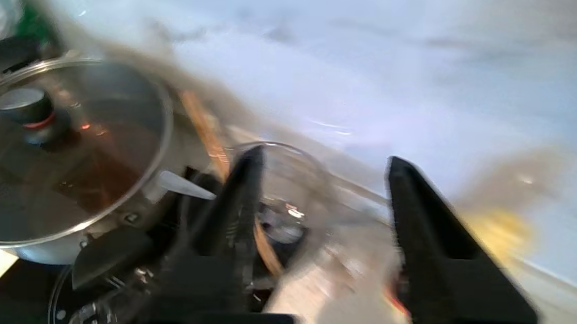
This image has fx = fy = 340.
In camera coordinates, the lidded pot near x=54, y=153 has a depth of 43.9 centimeters.
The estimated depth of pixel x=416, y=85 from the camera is 35.7 centimeters.
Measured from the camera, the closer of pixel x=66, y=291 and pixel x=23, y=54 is pixel x=66, y=291.
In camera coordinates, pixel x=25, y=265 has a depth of 43.1 centimeters.
